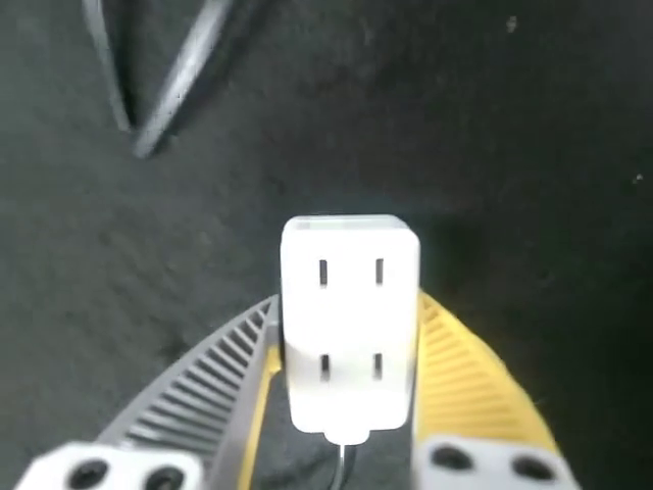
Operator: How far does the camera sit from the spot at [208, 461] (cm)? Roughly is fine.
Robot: 7 cm, roughly.
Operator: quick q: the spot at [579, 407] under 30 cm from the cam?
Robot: Yes.
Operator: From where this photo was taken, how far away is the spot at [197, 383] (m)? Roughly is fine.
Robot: 0.09 m, roughly.
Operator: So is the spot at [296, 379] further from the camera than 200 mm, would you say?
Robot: No.
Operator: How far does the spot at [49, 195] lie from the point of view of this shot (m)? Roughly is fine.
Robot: About 0.13 m from the camera.
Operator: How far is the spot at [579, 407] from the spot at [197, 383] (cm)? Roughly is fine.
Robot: Around 11 cm, point to point.
